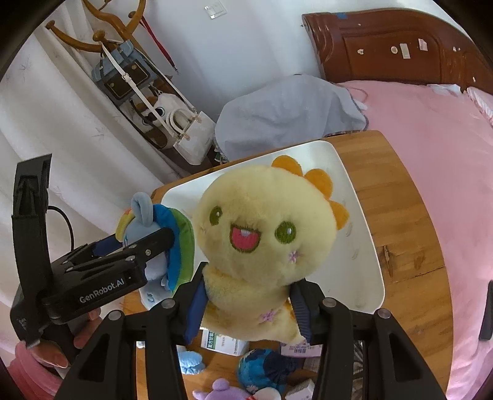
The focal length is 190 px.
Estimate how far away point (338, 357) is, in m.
0.042
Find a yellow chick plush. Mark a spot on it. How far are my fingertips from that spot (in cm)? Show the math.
Where the fingertips would meet: pixel (249, 266), depth ~ 12.9 cm
Yellow chick plush: pixel (265, 228), depth ~ 7.8 cm
Ahead = object depth - fingertip depth = 7.8 - 12.9 = -5.1 cm
Right of the fingertips ~ 0.6 cm
Down from the fingertips ~ -3.1 cm
Straight-line distance = sqrt(ahead**2 + right**2 + down**2) = sqrt((-5.1)**2 + 0.6**2 + (-3.1)**2) = 6.0 cm
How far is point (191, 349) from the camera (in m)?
0.255
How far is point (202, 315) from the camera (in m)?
0.082
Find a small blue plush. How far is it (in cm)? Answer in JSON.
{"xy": [262, 369], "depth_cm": 17.9}
